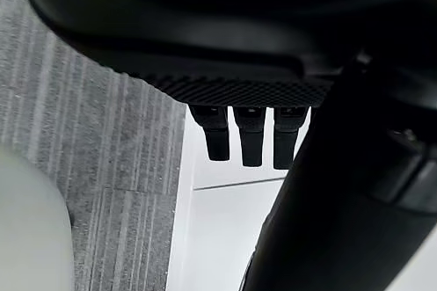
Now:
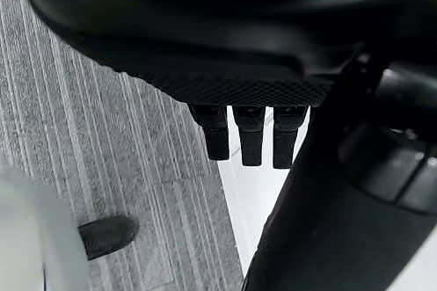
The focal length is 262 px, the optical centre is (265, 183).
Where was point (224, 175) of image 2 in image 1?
[180, 199]
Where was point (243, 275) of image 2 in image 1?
out of view
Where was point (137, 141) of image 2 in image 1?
[104, 140]
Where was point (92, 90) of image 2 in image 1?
[77, 75]
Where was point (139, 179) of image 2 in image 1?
[91, 178]
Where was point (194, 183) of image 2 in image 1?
[148, 199]
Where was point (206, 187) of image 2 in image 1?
[158, 206]
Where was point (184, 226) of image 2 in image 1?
[120, 238]
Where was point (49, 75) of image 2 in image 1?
[38, 44]
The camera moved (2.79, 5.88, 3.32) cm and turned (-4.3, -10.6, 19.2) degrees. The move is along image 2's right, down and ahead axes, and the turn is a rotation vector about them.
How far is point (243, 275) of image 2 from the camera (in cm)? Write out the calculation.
Match in image 1: out of view, so can't triangulate
Depth by eye ≈ 63.4 cm
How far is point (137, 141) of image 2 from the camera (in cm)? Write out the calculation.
Match in image 1: (104, 140)
Lens distortion: small
With the camera's turn undone = (104, 140) rotated by (4.3, 10.6, -19.2) degrees = (155, 168)
Shift in y = 168 - 141 = 27 px
Pixels from centre = 168 - 183 = -15 px
Depth = (focal length · move down - pixels from centre · move ahead) / shift = (262 · 5.88 - (-15) · 3.32) / 27 = (1540.56 - (-49.8)) / 27 = 1590.36 / 27 = 58.9 cm
